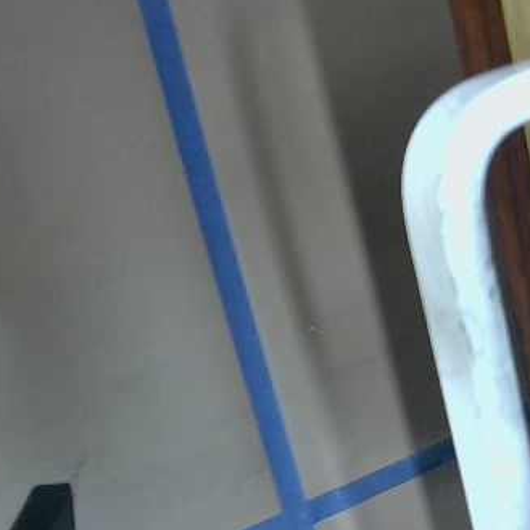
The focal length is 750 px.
Operator: Give the fingertip-relative position of the bent metal handle near <472, 321>, gripper frame. (in mm) No need to be exact. Spell it out.
Robot: right: twenty-eight millimetres / up: forty-five millimetres / back: twenty-six millimetres
